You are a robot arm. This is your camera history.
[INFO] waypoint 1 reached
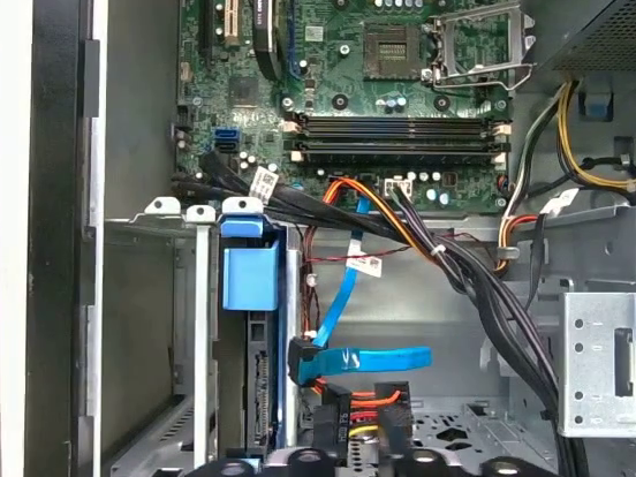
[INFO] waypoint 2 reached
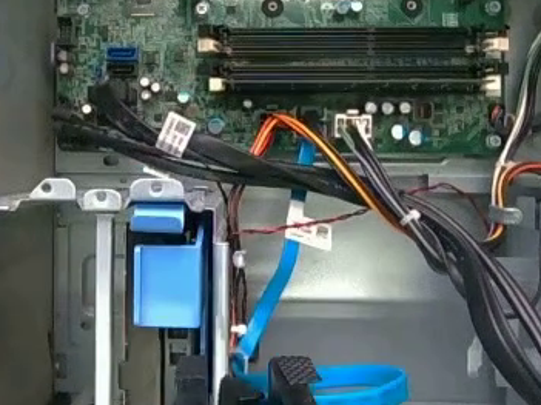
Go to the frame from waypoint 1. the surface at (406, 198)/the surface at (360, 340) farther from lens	surface at (360, 340)
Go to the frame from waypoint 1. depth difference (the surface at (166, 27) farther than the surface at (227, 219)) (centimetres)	12.4
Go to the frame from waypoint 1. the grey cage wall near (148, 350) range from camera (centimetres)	29.2
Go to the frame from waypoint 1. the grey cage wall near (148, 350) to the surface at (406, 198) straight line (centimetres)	19.1
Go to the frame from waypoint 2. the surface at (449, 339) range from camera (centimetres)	36.4
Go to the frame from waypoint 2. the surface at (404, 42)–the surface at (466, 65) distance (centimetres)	3.3
